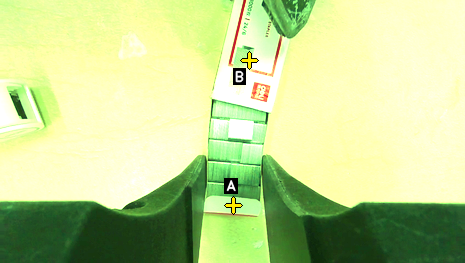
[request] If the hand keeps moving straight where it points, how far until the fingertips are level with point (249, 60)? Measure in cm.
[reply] approx. 3.6 centimeters
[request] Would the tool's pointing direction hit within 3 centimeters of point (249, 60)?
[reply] no
